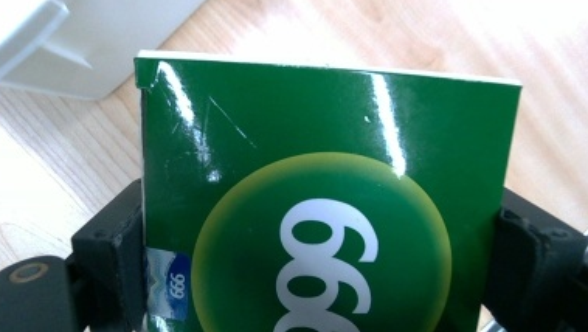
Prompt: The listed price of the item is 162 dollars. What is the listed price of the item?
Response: The listed price is 162 dollars.

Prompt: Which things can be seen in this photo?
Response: A green box, black gripper fingers, a pale plastic object and a wooden surface

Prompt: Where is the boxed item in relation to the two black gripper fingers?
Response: The box is between the two black gripper fingers.

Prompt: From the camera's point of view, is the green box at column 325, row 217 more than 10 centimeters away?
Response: no

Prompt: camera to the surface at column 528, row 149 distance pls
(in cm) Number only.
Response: 26.3

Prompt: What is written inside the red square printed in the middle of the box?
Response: It's a round shape, not a red square; it has white 6-like or 9-like characters in it.

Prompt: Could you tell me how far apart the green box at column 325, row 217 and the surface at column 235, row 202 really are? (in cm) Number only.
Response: 1.9

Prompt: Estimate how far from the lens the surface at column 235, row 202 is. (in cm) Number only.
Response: 7.1

